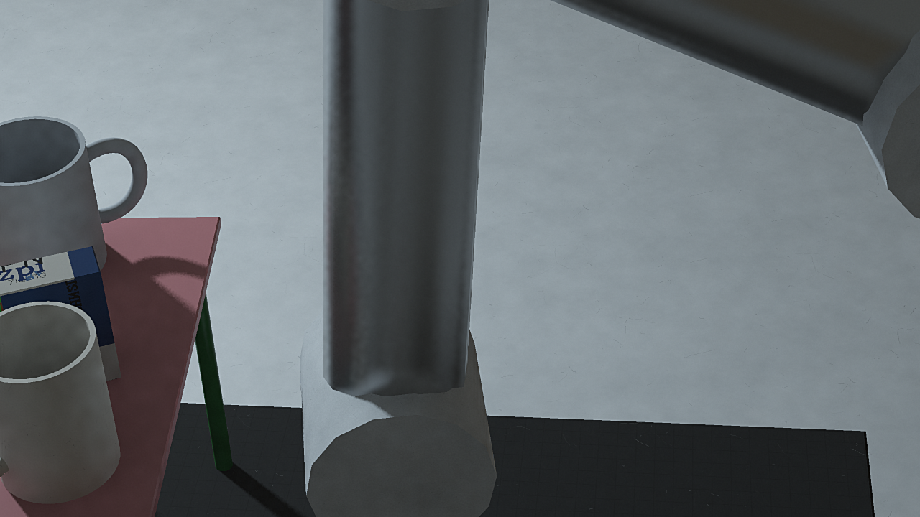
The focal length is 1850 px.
**Question:** From the camera's point of view, is the surface at 513,328 more than 100 centimetres away? Return a boolean.
**Answer:** True

**Question:** Estimate depth: the mug near 58,196. Write numbers in words.
**Answer:** One hundred eleven centimetres

**Question:** As seen in the photo, which lies farther from the camera: the surface at 192,383 or the surface at 865,448?
**Answer:** The surface at 192,383

**Question:** The surface at 209,323 — depth? Write numbers in words.
**Answer:** One hundred twenty-three centimetres

